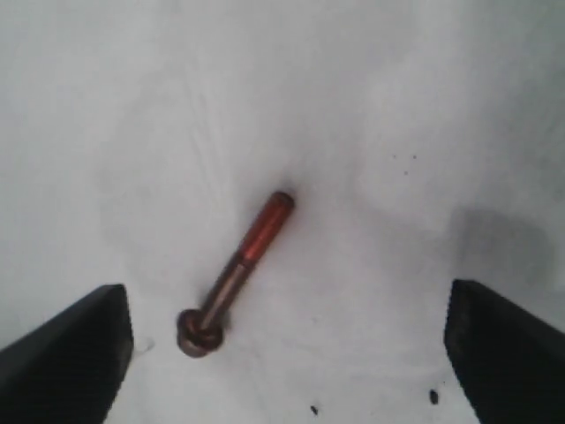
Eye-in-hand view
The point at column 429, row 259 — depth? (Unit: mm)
139mm

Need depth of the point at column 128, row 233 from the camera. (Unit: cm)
20.0cm

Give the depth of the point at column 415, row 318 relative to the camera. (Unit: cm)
14.3cm

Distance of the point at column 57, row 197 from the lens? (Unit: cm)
21.9cm

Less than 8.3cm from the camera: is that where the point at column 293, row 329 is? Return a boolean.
false

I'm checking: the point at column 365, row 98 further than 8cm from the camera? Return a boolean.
true

